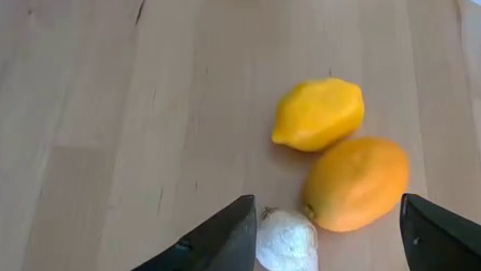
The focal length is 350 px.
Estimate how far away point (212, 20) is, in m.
0.297
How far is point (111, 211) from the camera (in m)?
0.240
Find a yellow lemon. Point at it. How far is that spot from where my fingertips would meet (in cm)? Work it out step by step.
Where the fingertips would meet: pixel (325, 213), depth ~ 10.9 cm
Yellow lemon: pixel (317, 113), depth ~ 23.2 cm
Forward = object depth - fingertip depth = 23.2 - 10.9 = 12.3 cm
Right of the fingertips ~ 0.7 cm
Down from the fingertips ~ -4.6 cm
Straight-line distance = sqrt(forward**2 + right**2 + down**2) = sqrt(12.3**2 + 0.7**2 + (-4.6)**2) = 13.2 cm
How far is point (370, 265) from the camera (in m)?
0.244
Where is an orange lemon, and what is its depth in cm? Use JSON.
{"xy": [355, 183], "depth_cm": 20.9}
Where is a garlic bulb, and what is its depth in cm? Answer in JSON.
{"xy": [289, 245], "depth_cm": 20.8}
